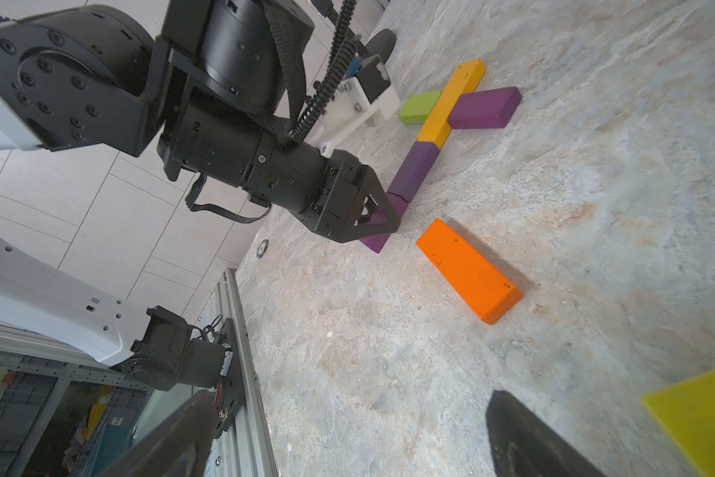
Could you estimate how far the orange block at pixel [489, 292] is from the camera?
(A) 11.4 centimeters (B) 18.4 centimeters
B
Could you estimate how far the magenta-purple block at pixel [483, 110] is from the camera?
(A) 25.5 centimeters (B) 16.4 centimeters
A
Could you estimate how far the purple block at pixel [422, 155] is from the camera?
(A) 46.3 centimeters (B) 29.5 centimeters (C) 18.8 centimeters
B
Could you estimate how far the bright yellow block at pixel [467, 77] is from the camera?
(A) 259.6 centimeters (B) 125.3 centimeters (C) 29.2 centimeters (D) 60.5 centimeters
C
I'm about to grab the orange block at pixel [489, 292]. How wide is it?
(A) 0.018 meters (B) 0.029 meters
B
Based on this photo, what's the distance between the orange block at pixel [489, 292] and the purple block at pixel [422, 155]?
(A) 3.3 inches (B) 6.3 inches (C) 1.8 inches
B
